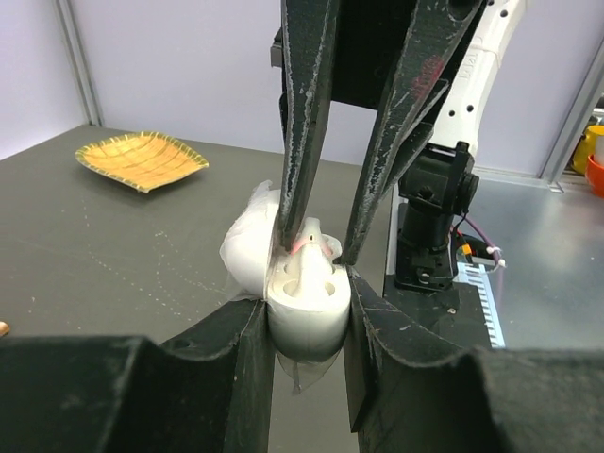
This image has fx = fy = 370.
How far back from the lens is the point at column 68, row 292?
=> Looks like 41 centimeters.
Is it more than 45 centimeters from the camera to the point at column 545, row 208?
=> Yes
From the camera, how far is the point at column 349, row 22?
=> It's about 14 centimeters away.
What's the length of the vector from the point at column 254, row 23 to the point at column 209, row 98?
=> Approximately 19 centimeters.
